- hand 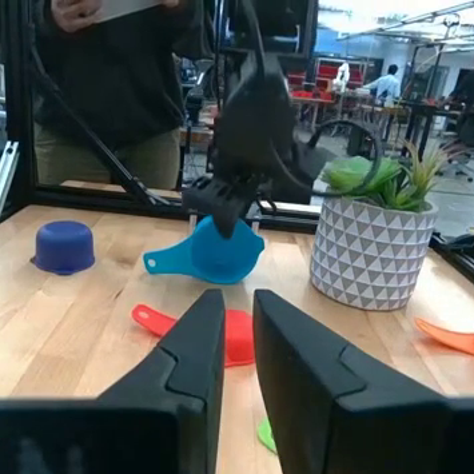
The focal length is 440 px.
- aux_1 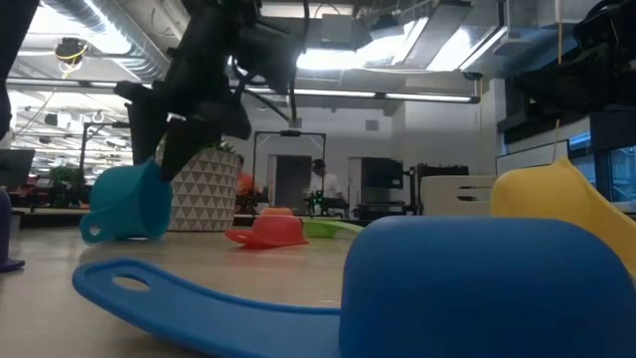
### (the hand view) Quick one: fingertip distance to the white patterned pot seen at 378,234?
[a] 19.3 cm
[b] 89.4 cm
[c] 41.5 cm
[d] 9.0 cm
[c]

